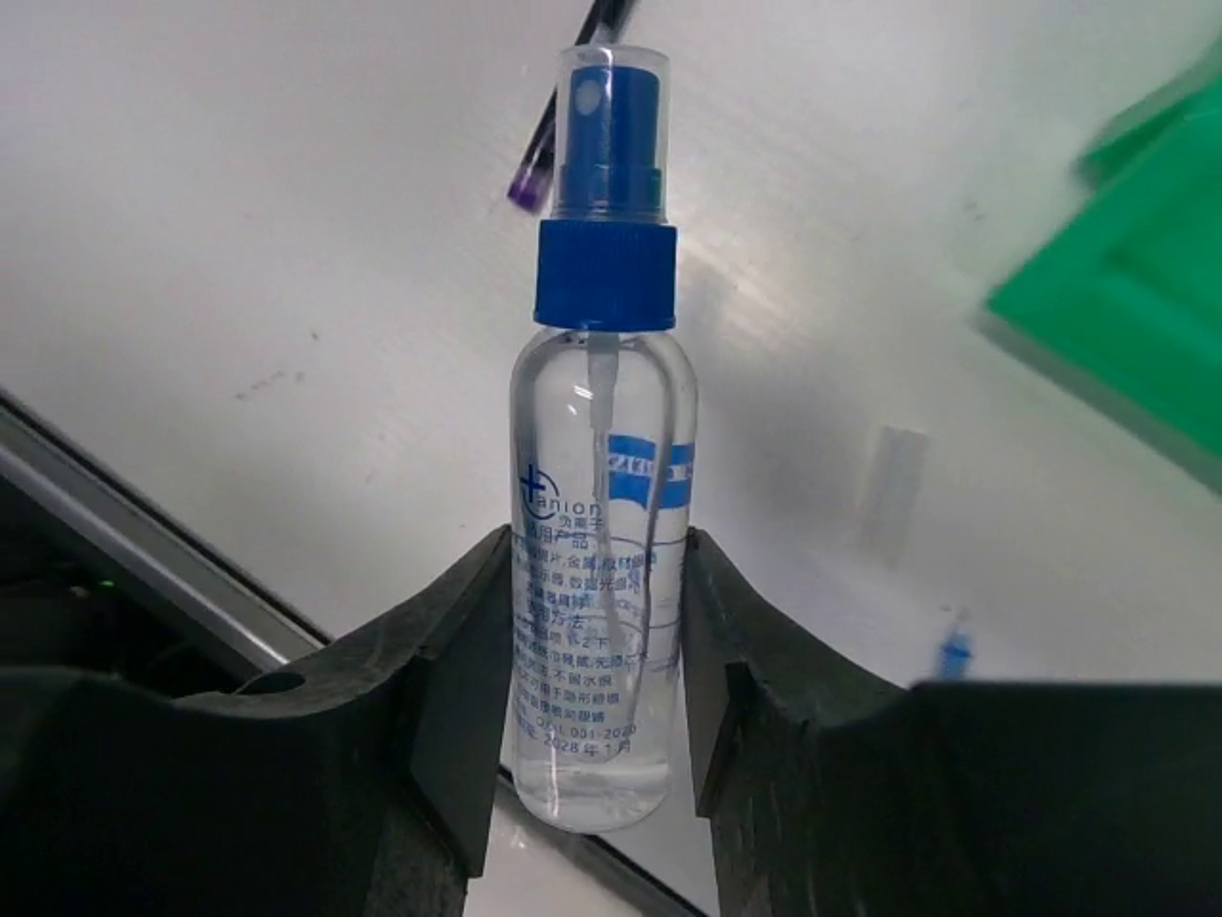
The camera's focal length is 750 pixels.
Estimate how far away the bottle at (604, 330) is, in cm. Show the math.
Physical size ≈ 12.8 cm
Edge pixels: (604, 46), (604, 830)
Size in the image = 830 − 46 = 784 px
Distance from the camera = focal length × physical size ÷ size in the image = 750 × 12.8 ÷ 784 = 12.2 cm
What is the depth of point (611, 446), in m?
0.12
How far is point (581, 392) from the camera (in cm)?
11.5
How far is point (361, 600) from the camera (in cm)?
27.2
